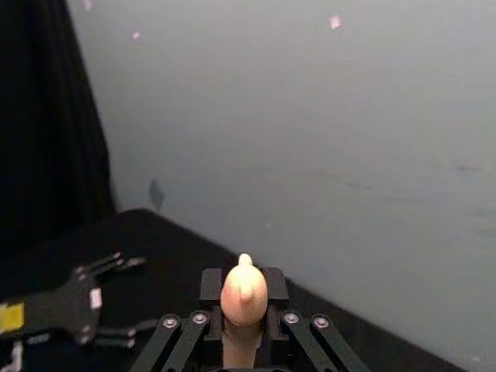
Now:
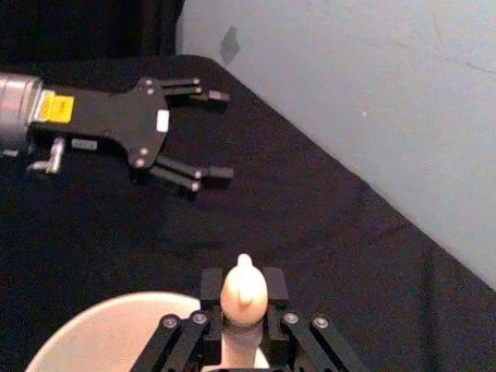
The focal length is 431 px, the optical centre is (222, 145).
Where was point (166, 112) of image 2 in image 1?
[97, 290]
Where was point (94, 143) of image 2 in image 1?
[45, 335]
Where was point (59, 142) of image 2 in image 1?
[18, 344]
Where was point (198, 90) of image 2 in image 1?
[119, 262]
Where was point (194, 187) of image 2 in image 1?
[130, 344]
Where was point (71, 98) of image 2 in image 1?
[20, 305]
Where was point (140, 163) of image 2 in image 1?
[84, 339]
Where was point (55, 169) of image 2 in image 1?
[18, 369]
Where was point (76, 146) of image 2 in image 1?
[32, 343]
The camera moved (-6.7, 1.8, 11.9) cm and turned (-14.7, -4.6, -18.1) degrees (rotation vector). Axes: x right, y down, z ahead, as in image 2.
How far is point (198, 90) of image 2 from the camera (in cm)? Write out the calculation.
In image 1: (119, 262)
Lens distortion: small
Without the rotation = (119, 262) rotated by (14.7, 4.6, 18.1) degrees = (144, 119)
Shift in x = 144 − 198 = -54 px
Pixels from centre = 144 − 222 = -78 px
Depth = (focal length × move right − pixels from centre × move ahead) / shift = (431 × (-6.7) − (-78) × 11.9) / (-54) = (-2887.7 − (-928.2)) / (-54) = -1959.5 / (-54) = 36.3 cm
